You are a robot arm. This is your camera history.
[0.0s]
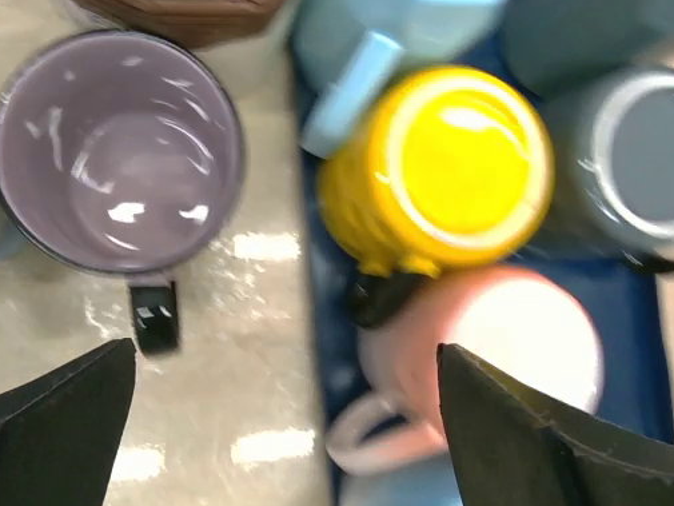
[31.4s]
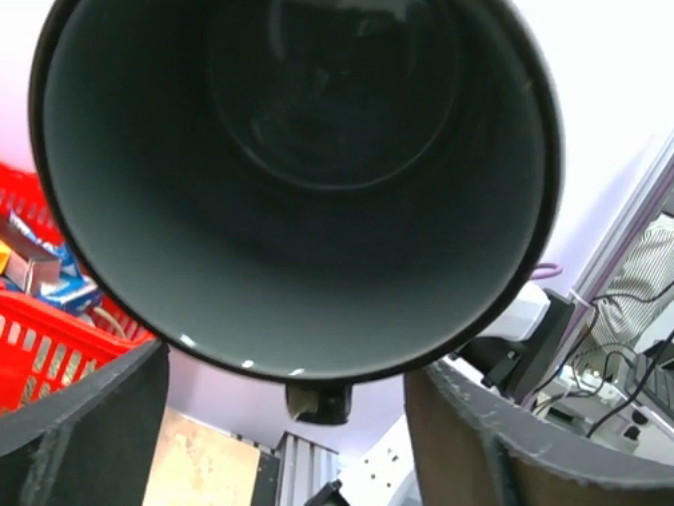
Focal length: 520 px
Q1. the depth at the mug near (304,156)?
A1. The depth is 166 millimetres.

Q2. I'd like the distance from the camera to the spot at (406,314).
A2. Approximately 120 millimetres.

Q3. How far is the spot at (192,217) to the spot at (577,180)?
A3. 721 millimetres

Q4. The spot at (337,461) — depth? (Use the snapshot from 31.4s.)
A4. It's roughly 852 millimetres from the lens.

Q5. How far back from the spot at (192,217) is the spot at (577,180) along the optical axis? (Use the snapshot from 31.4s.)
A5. Around 608 millimetres, I think.

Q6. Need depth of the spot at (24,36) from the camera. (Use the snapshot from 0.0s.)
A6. It's 254 millimetres away.

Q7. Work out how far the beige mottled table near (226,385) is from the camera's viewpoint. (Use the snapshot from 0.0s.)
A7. That's 272 millimetres.

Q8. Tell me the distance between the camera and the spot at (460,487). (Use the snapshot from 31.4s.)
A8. 93 millimetres, roughly.

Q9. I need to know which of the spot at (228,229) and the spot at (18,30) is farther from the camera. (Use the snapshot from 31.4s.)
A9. The spot at (18,30) is deeper.

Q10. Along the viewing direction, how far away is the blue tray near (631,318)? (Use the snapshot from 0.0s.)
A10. The camera is 331 millimetres from the blue tray near (631,318).

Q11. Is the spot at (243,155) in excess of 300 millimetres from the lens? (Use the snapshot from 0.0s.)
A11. No.

